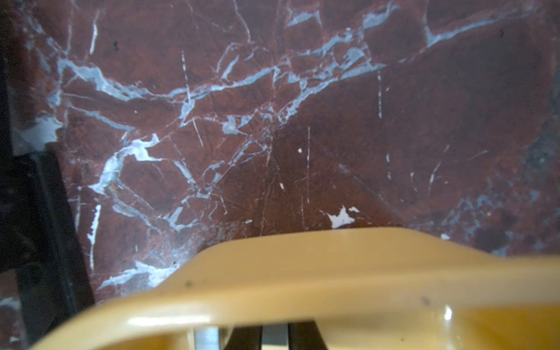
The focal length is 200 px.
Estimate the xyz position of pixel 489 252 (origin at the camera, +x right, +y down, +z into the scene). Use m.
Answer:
(0.107, 0.035, 0.097)

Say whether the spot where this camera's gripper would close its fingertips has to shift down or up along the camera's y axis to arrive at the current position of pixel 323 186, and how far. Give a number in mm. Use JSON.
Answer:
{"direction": "up", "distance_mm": 46}

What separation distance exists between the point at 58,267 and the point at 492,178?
0.701 feet

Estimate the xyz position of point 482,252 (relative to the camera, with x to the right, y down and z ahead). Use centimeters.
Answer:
(10.0, 3.4, 9.4)

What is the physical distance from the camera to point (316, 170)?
9.8 cm

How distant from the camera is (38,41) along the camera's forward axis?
0.323 feet

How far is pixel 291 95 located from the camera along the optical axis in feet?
0.32

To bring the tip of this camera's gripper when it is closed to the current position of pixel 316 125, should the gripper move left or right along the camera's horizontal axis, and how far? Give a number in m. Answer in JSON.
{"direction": "right", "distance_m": 0.022}

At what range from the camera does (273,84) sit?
0.10 meters

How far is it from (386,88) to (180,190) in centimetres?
11.2

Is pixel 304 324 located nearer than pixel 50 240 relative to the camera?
Yes

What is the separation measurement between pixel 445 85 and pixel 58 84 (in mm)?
191

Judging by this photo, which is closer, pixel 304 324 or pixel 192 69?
pixel 304 324

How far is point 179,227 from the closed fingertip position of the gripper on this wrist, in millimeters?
53

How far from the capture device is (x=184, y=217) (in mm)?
100

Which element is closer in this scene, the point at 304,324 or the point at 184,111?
the point at 304,324

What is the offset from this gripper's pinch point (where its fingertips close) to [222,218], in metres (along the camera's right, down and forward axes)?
(-0.025, -0.030, 0.006)

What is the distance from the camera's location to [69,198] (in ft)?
0.33

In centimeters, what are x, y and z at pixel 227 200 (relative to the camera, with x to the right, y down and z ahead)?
(-2.3, 1.1, 10.0)

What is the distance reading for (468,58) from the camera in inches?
3.71

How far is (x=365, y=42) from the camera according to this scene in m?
0.10

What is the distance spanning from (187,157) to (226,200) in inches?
1.12

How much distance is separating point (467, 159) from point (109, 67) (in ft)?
0.59

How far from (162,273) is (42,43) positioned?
0.12 metres

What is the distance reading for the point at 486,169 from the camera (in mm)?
96
